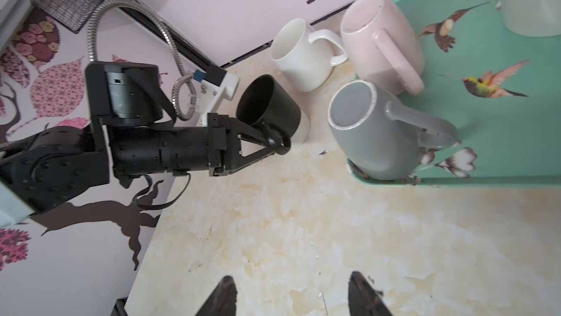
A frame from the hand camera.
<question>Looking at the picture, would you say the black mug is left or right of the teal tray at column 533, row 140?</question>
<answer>left</answer>
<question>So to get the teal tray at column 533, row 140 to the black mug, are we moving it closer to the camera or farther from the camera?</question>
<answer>farther</answer>
